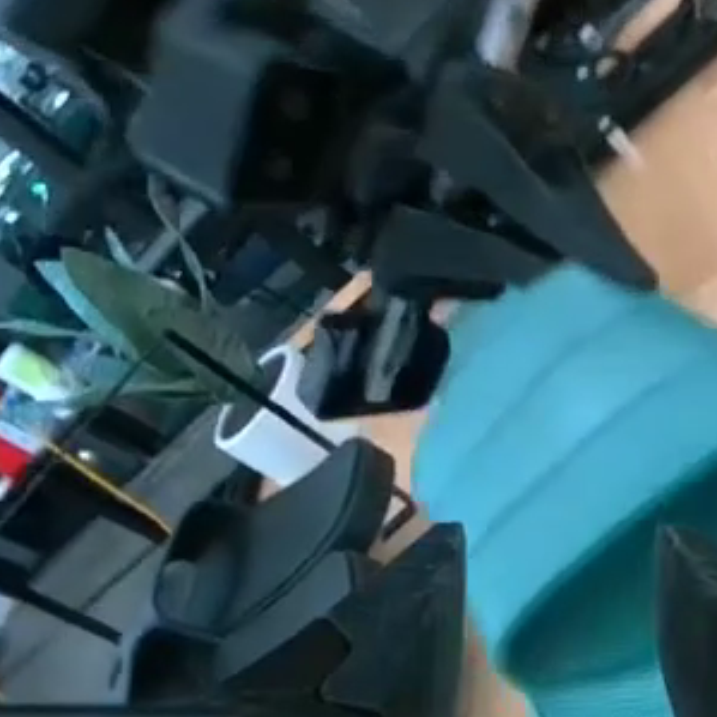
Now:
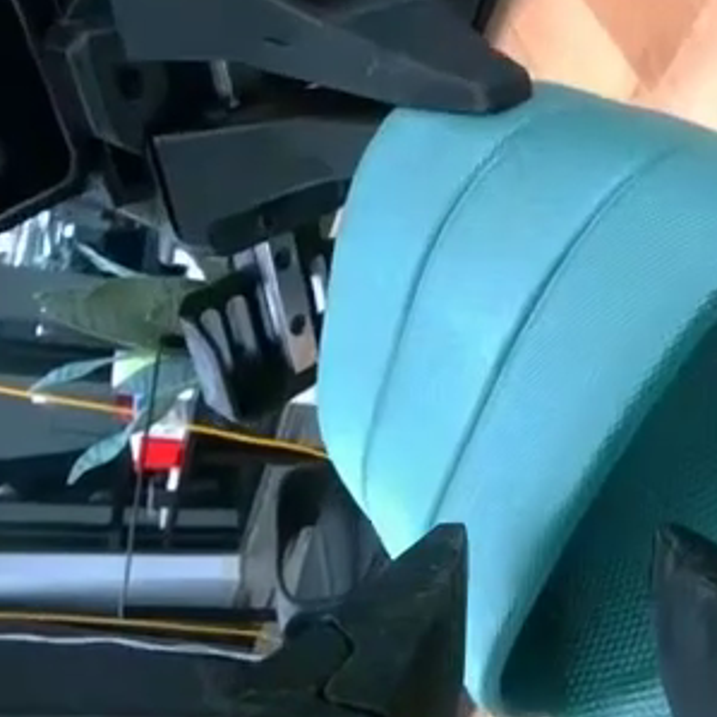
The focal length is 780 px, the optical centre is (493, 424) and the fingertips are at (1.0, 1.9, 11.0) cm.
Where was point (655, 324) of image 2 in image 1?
[682, 452]
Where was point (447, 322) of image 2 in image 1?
[548, 409]
